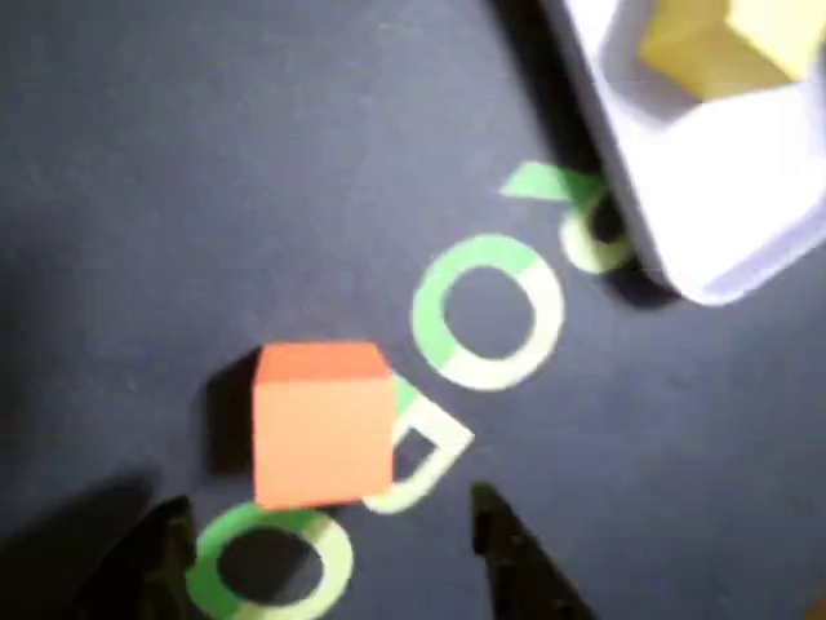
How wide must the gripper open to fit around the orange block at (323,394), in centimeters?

2.8 centimeters.

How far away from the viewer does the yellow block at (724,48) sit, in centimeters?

10.1 centimeters.

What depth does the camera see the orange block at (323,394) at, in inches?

3.5 inches.

